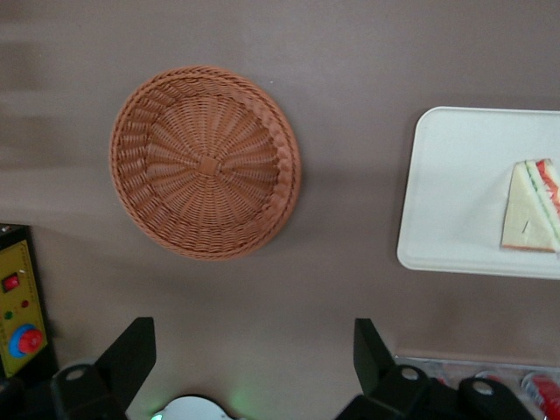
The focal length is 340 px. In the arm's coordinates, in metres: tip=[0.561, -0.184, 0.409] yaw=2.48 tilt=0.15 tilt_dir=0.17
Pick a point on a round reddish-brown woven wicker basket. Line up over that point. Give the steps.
Round reddish-brown woven wicker basket: pixel (206, 163)
Spot straight below the gripper: (296, 185)
Offset right in the image ≈ -0.147 m
Offset up in the image ≈ 0.028 m
Image right, in the arm's axes = (cos(yaw), sin(yaw)) = (cos(2.48), sin(2.48)) = (-0.789, 0.614)
Image up, in the arm's axes = (-sin(yaw), cos(yaw)) = (-0.614, -0.789)
Move = offset right × image right + offset up × image up = -0.147 × (-0.789, 0.614) + 0.028 × (-0.614, -0.789) = (0.099, -0.112) m
Target = tip + move = (0.561, -0.184) + (0.099, -0.112) = (0.660, -0.296) m
Distance to move = √(0.099² + (-0.112)²) = 0.149 m
Lined up to begin with (within 0.02 m)? 0.149 ≥ 0.02, so no
